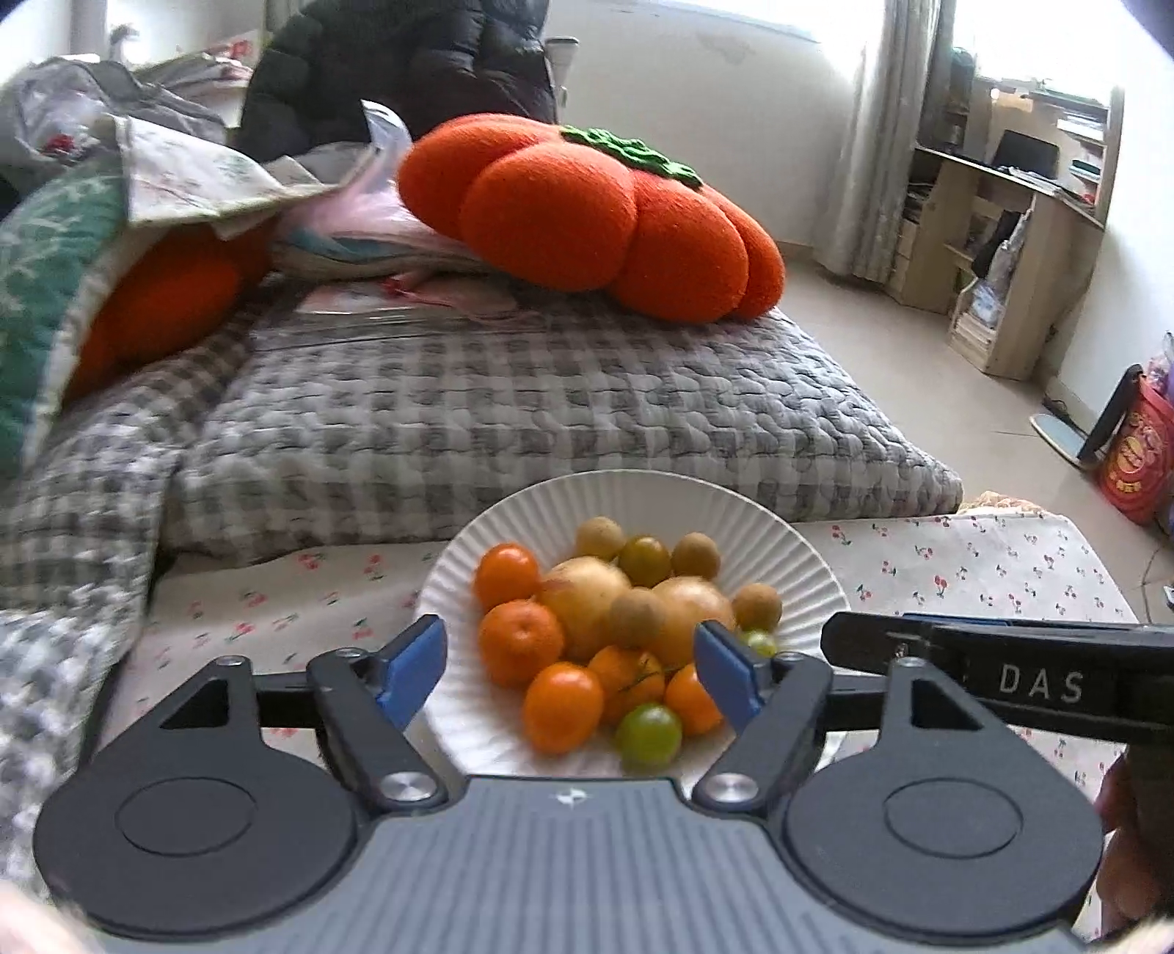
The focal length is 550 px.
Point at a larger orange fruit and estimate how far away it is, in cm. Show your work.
Position in the image: (564, 697)
Opposite edges: (524, 697), (599, 722)
Size in the image = √((599 - 524)² + (722 - 697)²) = 79 px
Real size ≈ 3.2 cm
Distance = focal length × real size / size in the image = 550 × 3.2 / 79 = 22.3 cm
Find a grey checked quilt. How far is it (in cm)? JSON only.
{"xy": [242, 448], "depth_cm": 29.8}
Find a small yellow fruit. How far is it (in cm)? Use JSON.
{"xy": [756, 604], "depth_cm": 25.3}
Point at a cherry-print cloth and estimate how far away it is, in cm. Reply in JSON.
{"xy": [303, 604], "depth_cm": 28.6}
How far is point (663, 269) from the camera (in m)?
0.369
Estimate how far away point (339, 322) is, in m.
0.396
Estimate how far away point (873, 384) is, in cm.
131.0
